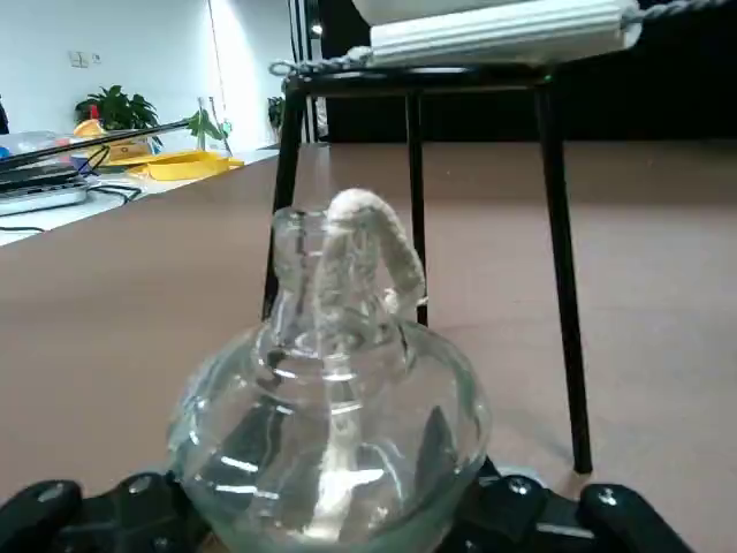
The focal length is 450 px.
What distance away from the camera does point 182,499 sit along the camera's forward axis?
11.1 cm

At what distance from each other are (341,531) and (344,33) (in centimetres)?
129.4

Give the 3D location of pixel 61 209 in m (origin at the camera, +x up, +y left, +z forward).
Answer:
(0.099, 0.415, 0.595)

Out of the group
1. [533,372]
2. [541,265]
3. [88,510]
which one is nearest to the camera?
[88,510]

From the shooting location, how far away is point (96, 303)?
301mm

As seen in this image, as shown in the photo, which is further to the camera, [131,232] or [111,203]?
[111,203]

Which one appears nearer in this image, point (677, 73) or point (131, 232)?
point (131, 232)

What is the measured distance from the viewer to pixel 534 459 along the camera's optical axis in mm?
159

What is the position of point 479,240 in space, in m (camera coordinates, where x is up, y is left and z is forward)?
(0.039, -0.098, 0.404)

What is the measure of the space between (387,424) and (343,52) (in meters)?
1.269

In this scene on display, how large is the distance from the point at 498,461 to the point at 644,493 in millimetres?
46

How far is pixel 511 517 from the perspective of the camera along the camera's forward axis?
88 millimetres

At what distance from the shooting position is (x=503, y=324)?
0.253 m

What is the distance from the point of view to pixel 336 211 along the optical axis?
0.101m

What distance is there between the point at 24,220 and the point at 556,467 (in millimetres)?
632

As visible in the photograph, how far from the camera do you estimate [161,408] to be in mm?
194

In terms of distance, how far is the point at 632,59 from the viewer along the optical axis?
108.7 cm
